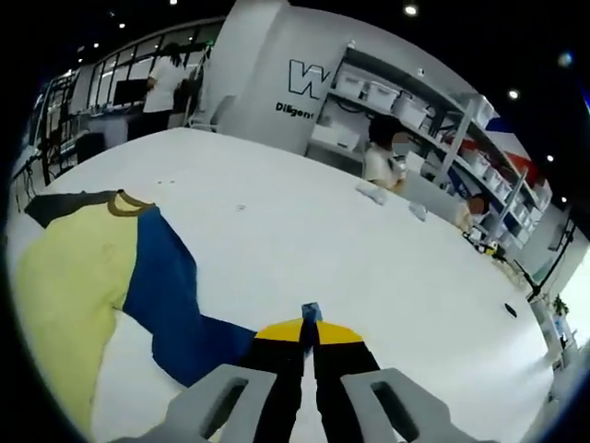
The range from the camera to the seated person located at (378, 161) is 1127 millimetres.
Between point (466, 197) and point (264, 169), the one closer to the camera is point (264, 169).
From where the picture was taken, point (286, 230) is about 374 millimetres away.
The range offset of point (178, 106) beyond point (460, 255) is 1066 millimetres.
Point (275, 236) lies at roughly 350 millimetres from the camera.
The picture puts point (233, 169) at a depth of 530 millimetres.
